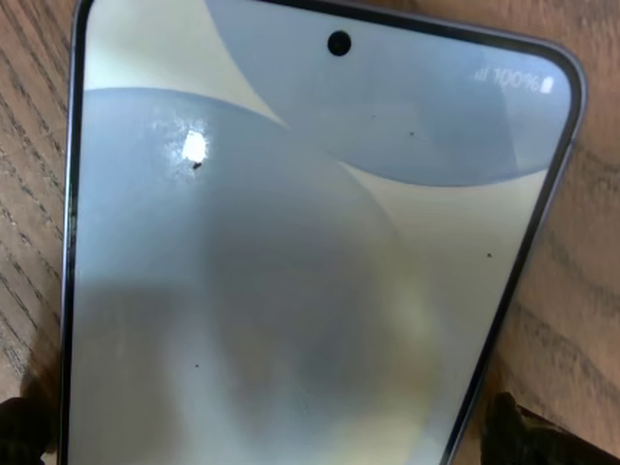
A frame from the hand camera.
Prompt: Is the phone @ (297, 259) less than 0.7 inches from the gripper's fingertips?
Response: no

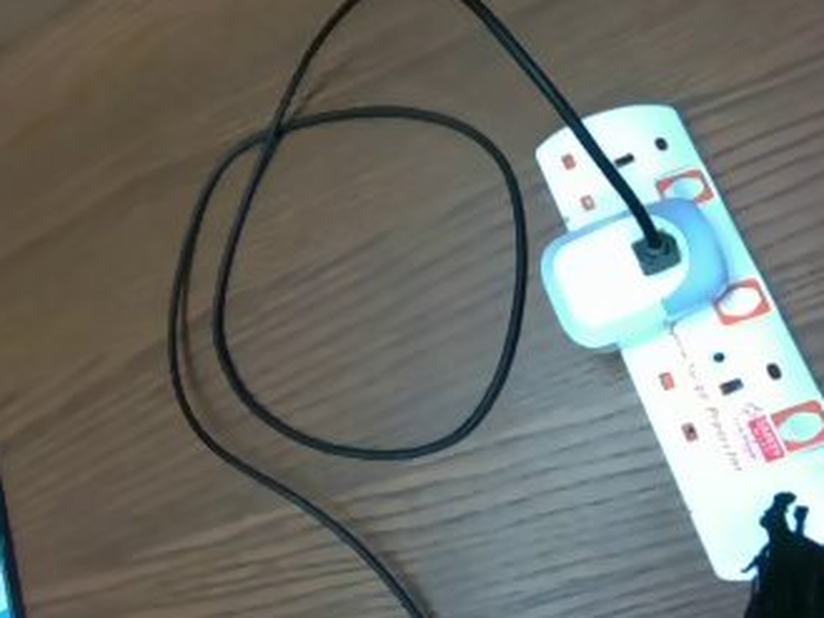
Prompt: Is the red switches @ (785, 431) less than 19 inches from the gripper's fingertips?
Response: yes

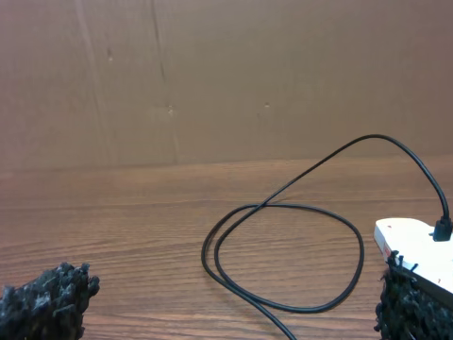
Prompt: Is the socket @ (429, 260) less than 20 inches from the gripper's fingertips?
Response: yes

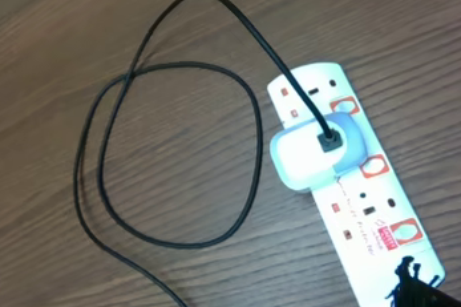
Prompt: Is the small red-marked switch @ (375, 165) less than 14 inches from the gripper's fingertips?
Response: yes

